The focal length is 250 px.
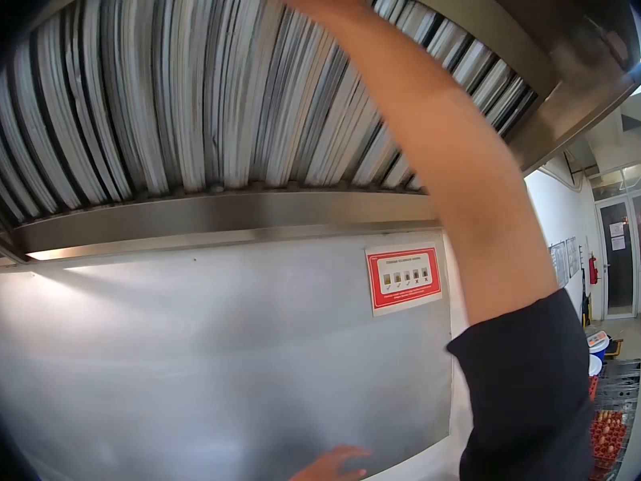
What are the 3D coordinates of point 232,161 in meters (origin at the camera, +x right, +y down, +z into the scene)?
(-0.180, -0.161, 0.462)

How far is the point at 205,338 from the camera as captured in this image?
2.009 ft

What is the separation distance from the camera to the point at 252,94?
0.36 m

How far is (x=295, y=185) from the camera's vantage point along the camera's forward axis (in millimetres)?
608

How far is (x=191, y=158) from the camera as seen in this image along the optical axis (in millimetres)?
411

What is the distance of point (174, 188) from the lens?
464 mm

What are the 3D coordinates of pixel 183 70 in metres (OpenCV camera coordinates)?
(-0.224, -0.269, 0.277)

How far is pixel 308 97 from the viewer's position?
0.40 meters

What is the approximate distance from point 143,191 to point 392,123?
0.54 meters

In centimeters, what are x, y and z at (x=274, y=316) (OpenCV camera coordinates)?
(-13.2, 21.4, 66.4)

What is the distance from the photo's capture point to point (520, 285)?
101mm

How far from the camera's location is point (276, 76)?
1.137 feet

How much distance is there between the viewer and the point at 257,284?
640 mm

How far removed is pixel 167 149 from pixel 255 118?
7.28 inches
